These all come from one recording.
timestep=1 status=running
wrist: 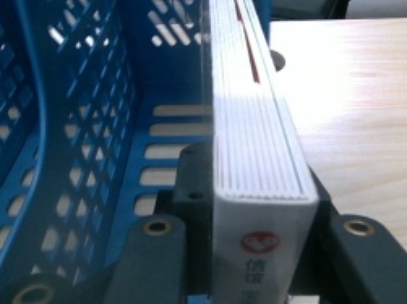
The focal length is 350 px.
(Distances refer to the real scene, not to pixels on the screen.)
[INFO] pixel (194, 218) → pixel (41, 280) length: 3 cm
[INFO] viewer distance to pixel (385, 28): 39 cm
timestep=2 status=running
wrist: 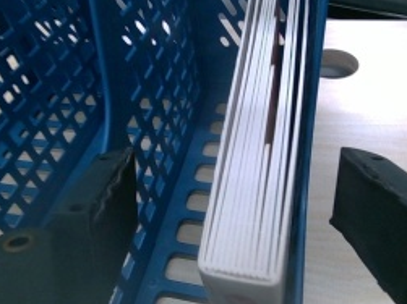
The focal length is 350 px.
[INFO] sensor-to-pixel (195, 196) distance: 24 cm
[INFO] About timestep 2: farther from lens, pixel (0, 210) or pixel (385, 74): Pixel (385, 74)
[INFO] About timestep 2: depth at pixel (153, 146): 20 cm
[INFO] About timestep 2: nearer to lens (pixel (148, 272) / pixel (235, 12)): Pixel (148, 272)
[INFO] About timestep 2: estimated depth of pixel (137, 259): 20 cm
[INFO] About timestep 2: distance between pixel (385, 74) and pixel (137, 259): 26 cm
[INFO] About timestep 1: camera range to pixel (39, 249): 13 cm
